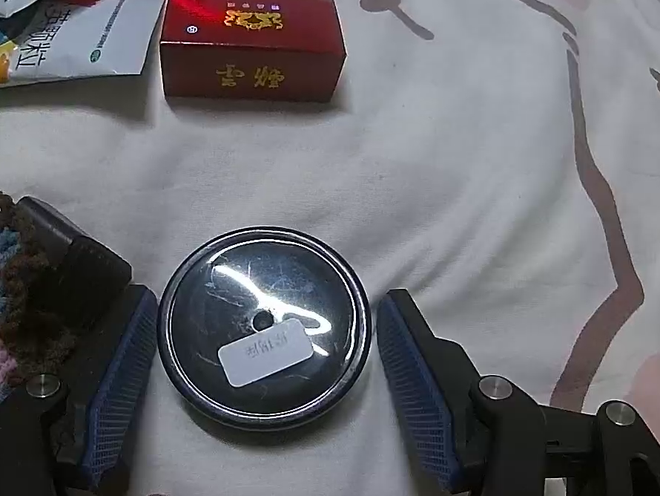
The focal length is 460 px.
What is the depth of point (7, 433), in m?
0.06
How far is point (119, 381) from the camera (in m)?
0.08
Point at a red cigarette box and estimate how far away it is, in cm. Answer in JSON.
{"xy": [251, 27], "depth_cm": 13.1}
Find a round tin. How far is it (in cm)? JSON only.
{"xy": [255, 278], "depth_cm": 10.0}
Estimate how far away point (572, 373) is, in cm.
9.8
